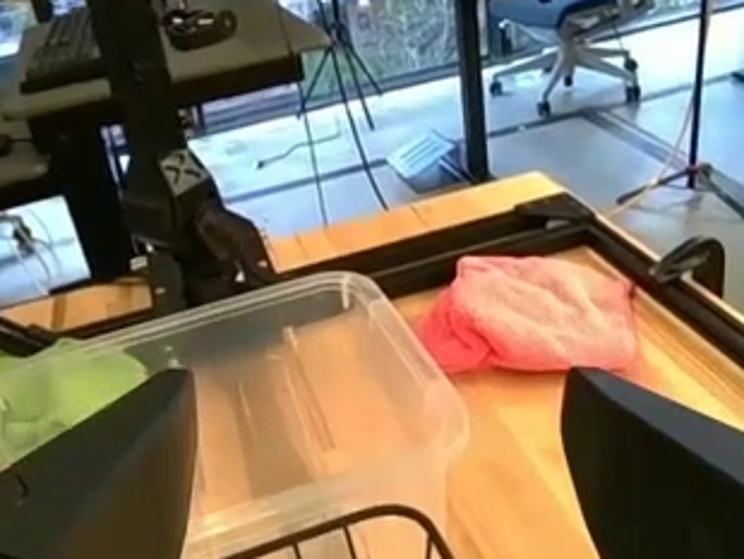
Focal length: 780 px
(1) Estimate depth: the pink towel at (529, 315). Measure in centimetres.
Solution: The distance between the camera and the pink towel at (529, 315) comes out to 63.3 centimetres.
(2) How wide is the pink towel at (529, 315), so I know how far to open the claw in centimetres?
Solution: For the pink towel at (529, 315), the width is 17.0 centimetres.
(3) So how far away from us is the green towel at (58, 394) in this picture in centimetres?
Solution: The green towel at (58, 394) sits 50.5 centimetres from the camera.
